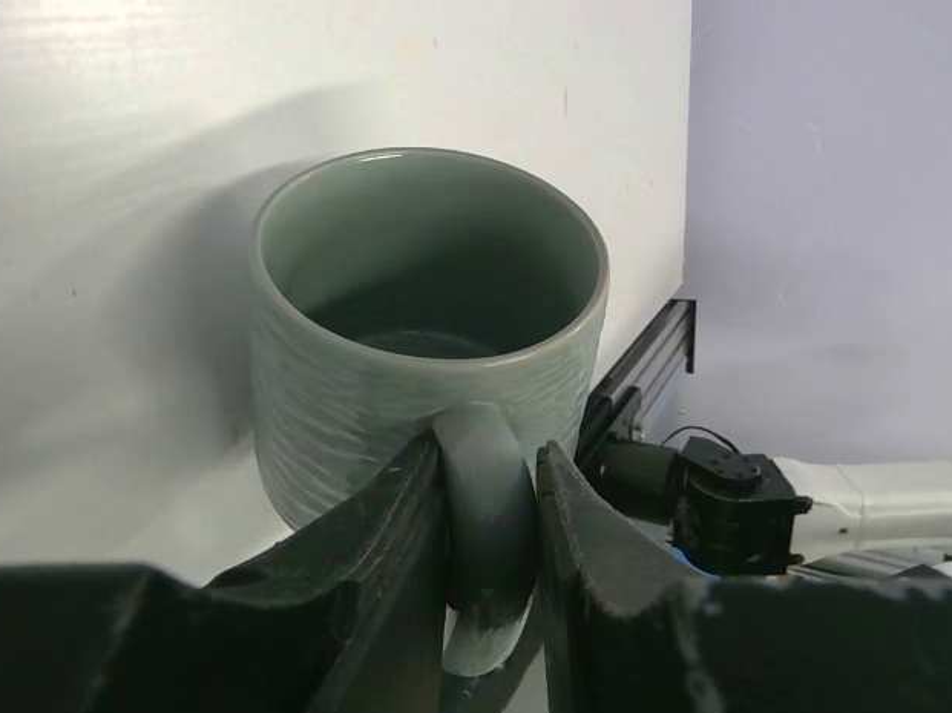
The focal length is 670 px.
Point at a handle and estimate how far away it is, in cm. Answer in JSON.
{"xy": [494, 529], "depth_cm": 11.9}
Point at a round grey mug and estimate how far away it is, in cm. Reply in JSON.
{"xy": [431, 261], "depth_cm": 20.9}
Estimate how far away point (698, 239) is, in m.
0.732
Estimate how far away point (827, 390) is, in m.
0.741
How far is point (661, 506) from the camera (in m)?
0.494
